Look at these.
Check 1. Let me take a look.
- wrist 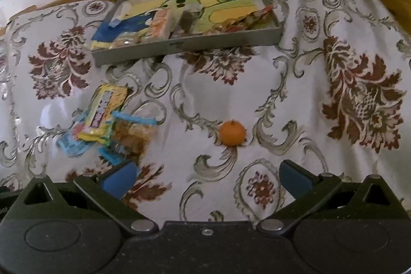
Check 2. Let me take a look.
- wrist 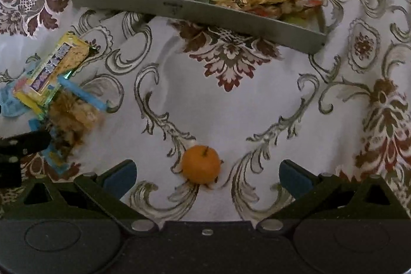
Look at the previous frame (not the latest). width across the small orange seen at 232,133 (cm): 4.0
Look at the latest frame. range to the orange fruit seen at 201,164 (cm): 19.1
